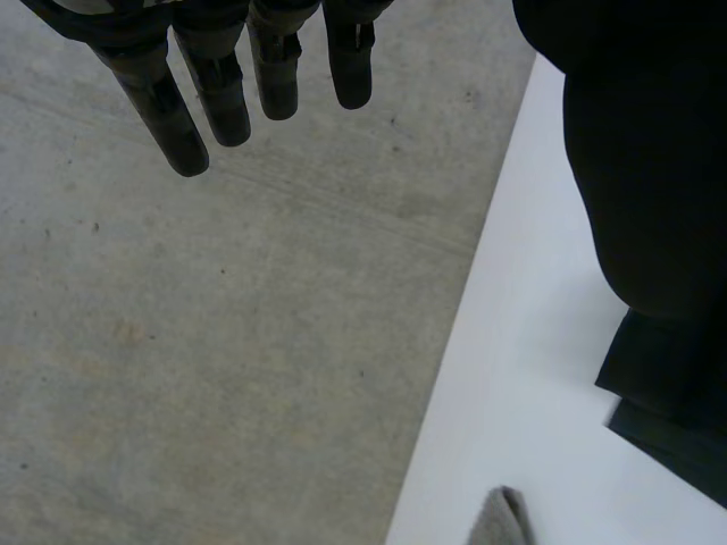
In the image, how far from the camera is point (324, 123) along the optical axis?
61.0 centimetres

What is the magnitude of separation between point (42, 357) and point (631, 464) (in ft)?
2.09

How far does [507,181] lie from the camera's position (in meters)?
0.59

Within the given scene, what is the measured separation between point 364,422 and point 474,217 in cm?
32.1

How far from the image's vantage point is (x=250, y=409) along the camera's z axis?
583 millimetres

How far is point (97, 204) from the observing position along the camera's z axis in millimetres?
573

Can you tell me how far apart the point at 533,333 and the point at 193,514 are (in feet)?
1.59

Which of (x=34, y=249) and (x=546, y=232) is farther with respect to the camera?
(x=34, y=249)

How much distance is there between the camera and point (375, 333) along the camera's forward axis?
605 millimetres

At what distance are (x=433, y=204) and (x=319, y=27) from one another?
0.29 metres

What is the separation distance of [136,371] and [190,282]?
0.13m

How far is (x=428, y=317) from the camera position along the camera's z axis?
61.3cm

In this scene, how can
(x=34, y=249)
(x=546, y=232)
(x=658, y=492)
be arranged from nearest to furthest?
(x=658, y=492) → (x=546, y=232) → (x=34, y=249)

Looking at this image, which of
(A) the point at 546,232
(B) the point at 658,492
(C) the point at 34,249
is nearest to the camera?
(B) the point at 658,492

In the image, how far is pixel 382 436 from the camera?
60.0 centimetres

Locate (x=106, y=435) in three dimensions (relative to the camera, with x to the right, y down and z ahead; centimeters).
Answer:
(-32.9, 20.3, 56.2)

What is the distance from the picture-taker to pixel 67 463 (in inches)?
21.88

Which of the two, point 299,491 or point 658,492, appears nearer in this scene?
point 658,492

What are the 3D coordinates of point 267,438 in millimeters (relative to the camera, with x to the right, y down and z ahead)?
(-127, 214, 584)

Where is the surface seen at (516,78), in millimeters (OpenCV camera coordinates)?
(220, -287, 642)

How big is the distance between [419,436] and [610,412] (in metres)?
0.37

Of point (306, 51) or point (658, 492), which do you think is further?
point (306, 51)

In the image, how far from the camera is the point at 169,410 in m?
0.57
